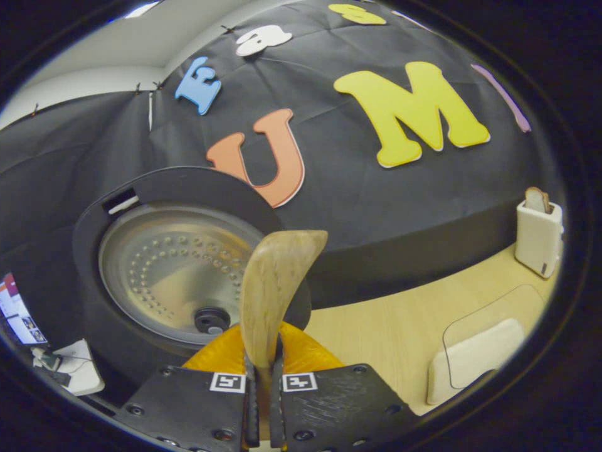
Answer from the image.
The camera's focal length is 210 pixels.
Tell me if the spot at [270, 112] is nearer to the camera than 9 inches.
nope
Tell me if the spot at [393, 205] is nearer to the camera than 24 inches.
yep
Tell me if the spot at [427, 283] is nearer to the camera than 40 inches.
yep
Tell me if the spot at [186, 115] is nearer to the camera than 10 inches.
nope
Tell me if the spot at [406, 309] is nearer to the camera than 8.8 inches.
nope
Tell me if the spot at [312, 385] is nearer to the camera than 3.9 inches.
yep
